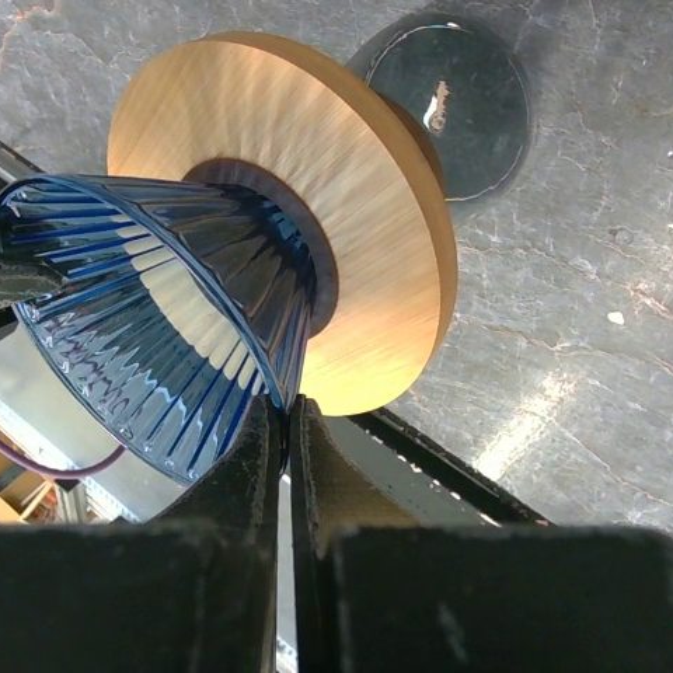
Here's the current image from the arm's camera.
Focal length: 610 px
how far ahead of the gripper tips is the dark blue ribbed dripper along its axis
About 1.9 in

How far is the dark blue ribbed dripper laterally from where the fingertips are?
Left 1.5 in

